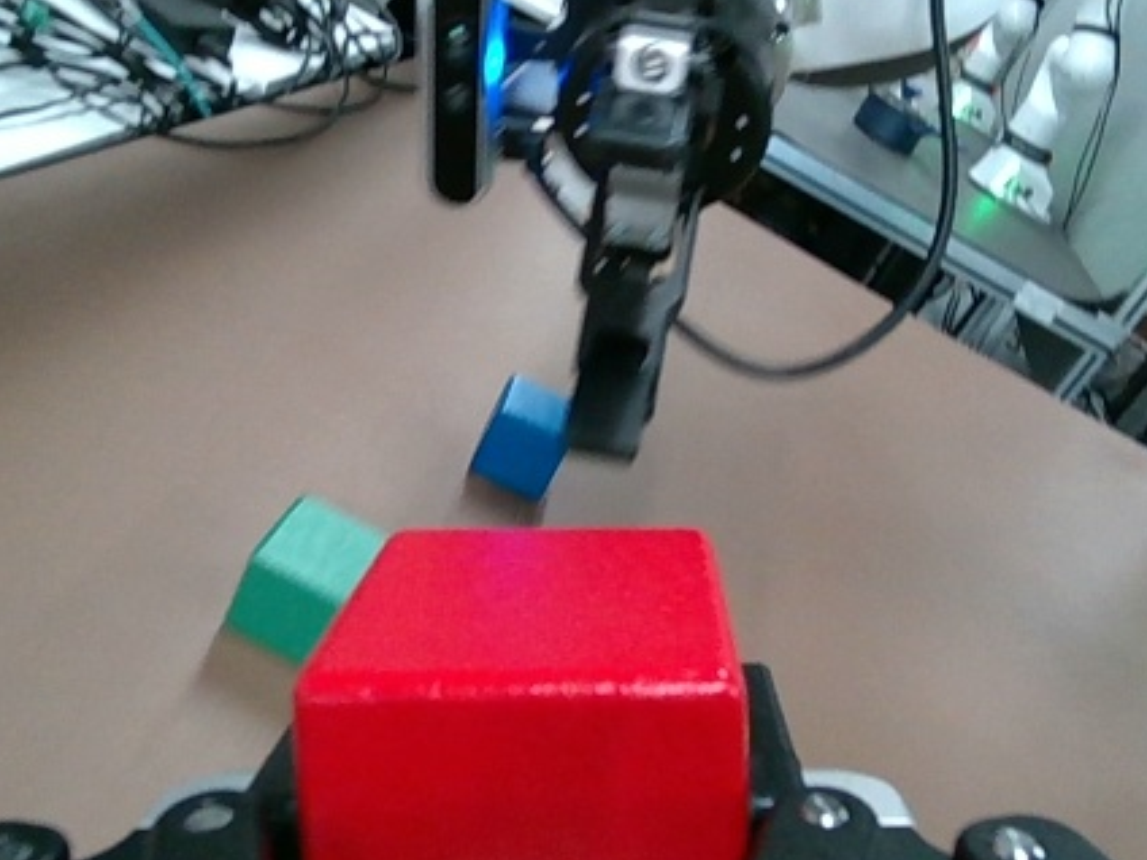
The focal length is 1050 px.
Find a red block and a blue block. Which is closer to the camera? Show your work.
Red block: at (526, 750), depth ~ 11.3 cm
Blue block: at (520, 452), depth ~ 65.0 cm
Comparison: 11.3 < 65.0
Answer: red block
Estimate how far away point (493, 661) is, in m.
0.118
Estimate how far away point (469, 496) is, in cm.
64.3
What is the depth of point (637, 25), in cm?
43.1
